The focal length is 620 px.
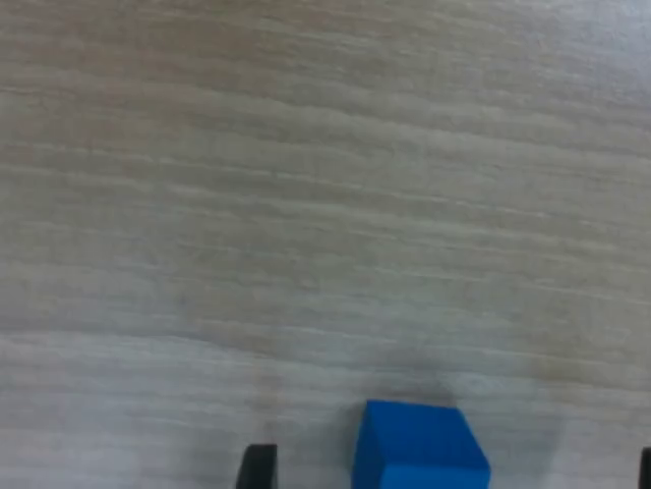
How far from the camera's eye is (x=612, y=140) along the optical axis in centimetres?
14.2

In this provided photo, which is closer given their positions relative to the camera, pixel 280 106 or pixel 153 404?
pixel 280 106

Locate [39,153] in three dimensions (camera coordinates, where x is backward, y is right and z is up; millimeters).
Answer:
(-134, -61, 20)

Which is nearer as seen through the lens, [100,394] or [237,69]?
[237,69]

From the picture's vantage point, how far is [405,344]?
15.6cm

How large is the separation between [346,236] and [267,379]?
0.042 metres

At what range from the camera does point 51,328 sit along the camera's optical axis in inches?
5.80

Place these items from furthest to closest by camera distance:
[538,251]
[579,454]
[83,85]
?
1. [579,454]
2. [538,251]
3. [83,85]

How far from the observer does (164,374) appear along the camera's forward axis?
0.504ft

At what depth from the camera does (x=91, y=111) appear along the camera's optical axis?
0.132 m

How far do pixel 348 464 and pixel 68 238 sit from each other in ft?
0.299

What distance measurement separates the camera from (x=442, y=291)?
0.498 feet

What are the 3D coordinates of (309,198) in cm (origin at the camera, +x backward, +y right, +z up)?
(-14.1, -0.3, 1.1)

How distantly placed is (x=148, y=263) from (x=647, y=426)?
0.452ft

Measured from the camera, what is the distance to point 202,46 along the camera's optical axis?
12.9 cm

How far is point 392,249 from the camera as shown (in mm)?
147

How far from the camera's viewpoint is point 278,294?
0.488 feet

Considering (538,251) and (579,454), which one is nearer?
(538,251)

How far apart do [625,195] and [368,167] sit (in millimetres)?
61

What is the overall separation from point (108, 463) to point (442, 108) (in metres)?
0.121

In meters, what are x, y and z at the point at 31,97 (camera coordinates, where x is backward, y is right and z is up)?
(-0.130, -0.061, 0.031)

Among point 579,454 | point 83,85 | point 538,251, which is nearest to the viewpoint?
point 83,85

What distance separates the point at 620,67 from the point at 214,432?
12.9 centimetres
